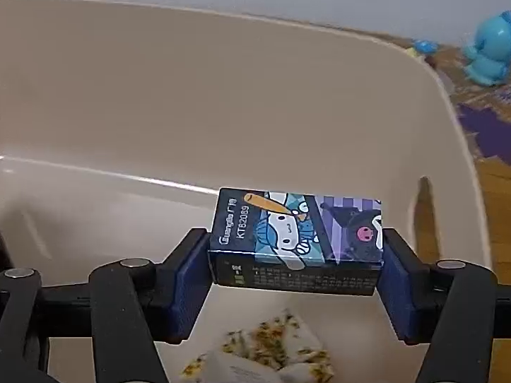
<question>Suppose a haze effect is added that grows stronger toward the bottom of the picture; which of the tissue pack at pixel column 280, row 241 or the blue toy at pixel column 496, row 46 looks hazier?</question>
<answer>the tissue pack</answer>
<question>Which of the blue toy or the tissue pack does not have the other one to its right, from the camera's view?</question>
<answer>the blue toy</answer>
<question>Sweeping upward from the bottom border of the picture, would the blue toy be reached before the tissue pack?</question>
<answer>no</answer>
<question>If a cloth is pulled across the picture starting from the right edge, which gets covered first: the tissue pack or the blue toy?</question>
<answer>the blue toy</answer>
